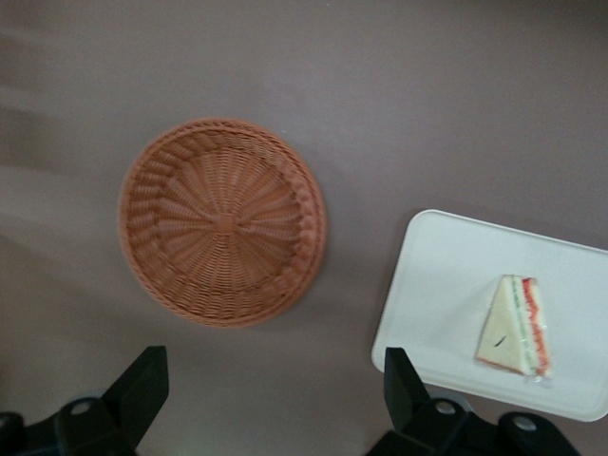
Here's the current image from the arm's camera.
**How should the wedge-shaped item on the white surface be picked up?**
It should be grasped gently by its sides so that it is not crushed.

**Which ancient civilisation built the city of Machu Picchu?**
The Inca civilisation

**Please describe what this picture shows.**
The picture shows a round woven basket and a white tray holding a wrapped sandwich wedge on a plain grey-brown surface, with two black gripper fingers visible at the lower edge.

**Which one is more distant from the lens: the tray seen at [446, 294] or the surface at [73, 441]?**
The tray seen at [446, 294]

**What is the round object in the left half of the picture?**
It is a brown woven basket.

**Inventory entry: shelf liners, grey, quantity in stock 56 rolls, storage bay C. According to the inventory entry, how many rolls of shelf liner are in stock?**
There are 56 rolls in stock.

